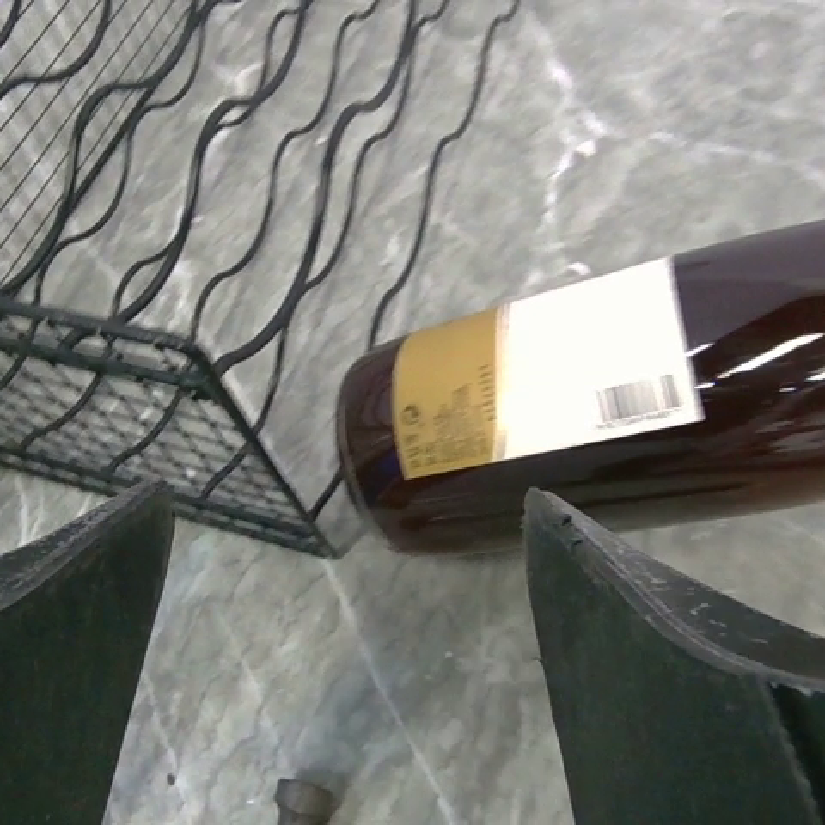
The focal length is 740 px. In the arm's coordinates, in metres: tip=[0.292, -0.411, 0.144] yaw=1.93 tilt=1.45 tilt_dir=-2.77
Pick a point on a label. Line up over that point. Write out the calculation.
Label: pixel (552, 373)
Where the gripper would land: (400, 660)
Offset right in the picture: about 0.050 m
Offset up in the picture: about 0.050 m
Picture right, in the arm's axes = (cos(yaw), sin(yaw)) = (cos(1.93), sin(1.93)) = (-0.352, 0.936)
Picture up, in the arm's axes = (-sin(yaw), cos(yaw)) = (-0.936, -0.352)
Move = offset right * picture right + offset up * picture up = 0.050 * (-0.352, 0.936) + 0.050 * (-0.936, -0.352) = (-0.064, 0.029) m
New position = tip + move = (0.292, -0.411) + (-0.064, 0.029) = (0.228, -0.382) m
Length of the move = sqrt((-0.064)^2 + 0.029^2) = 0.070 m
Lined up before moving (within 0.02 m)? 0.070 >= 0.02, so no
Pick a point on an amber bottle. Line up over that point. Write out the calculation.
Amber bottle: pixel (820, 360)
Where the gripper would land: (400, 660)
Offset right in the picture: about 0.107 m
Offset up in the picture: about 0.037 m
Picture right, in the arm's axes = (cos(yaw), sin(yaw)) = (cos(1.93), sin(1.93)) = (-0.352, 0.936)
Picture up, in the arm's axes = (-sin(yaw), cos(yaw)) = (-0.936, -0.352)
Move = offset right * picture right + offset up * picture up = 0.107 * (-0.352, 0.936) + 0.037 * (-0.936, -0.352) = (-0.072, 0.087) m
New position = tip + move = (0.292, -0.411) + (-0.072, 0.087) = (0.220, -0.324) m
Length of the move = sqrt((-0.072)^2 + 0.087^2) = 0.113 m
Lined up before moving (within 0.02 m)? 0.113 >= 0.02, so no
